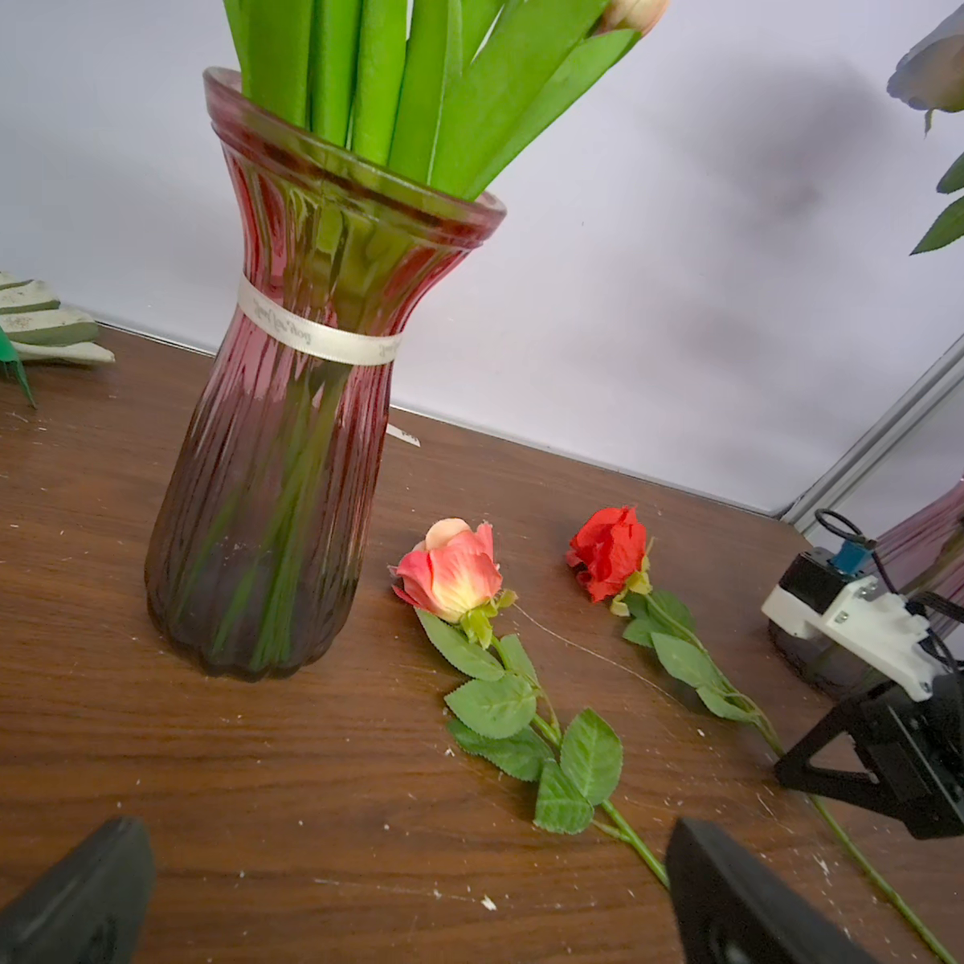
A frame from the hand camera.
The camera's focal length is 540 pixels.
Aiming the tool tip at the plain vase at [356, 238] without moving forward requires 0.5in left and 3.4in up.
The along-axis distance from the fingertips to the plain vase at [356, 238] works out to 4.5in.
